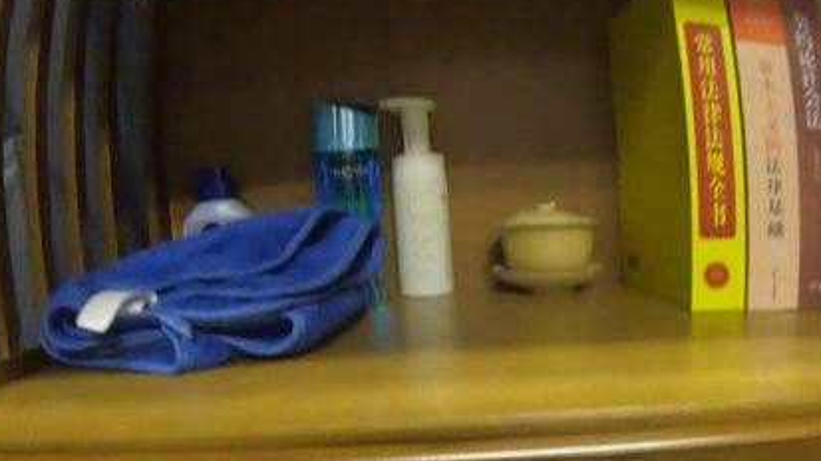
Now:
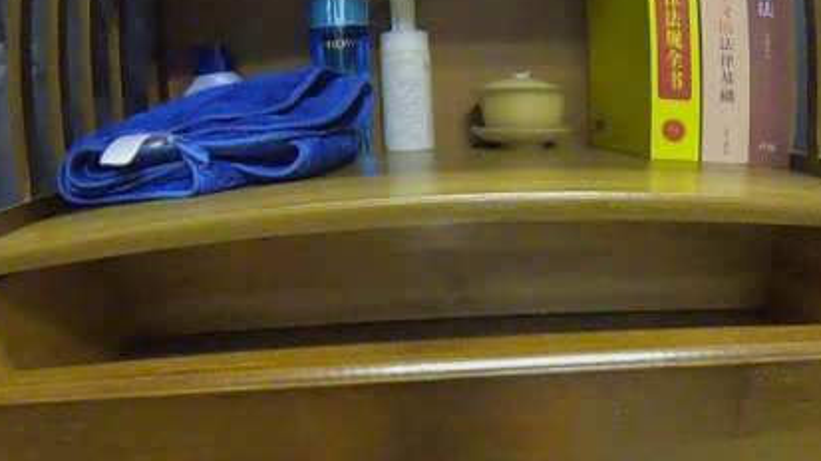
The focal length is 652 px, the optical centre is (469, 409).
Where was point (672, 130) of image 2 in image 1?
[715, 275]
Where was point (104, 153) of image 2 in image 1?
[81, 313]
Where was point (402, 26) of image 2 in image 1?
[415, 150]
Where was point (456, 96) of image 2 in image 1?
[475, 231]
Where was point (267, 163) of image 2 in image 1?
[258, 337]
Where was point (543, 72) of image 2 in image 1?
[570, 200]
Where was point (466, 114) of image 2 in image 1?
[487, 252]
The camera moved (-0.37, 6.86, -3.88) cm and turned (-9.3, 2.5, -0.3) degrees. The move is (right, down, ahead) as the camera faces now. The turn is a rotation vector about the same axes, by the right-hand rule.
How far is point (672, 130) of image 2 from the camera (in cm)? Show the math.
Same point in image 1: (715, 275)
Lens distortion: too large to triangulate
Depth ≈ 42.1 cm
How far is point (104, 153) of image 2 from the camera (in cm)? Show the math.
Same point in image 1: (81, 313)
Lens distortion: too large to triangulate
Depth ≈ 33.2 cm
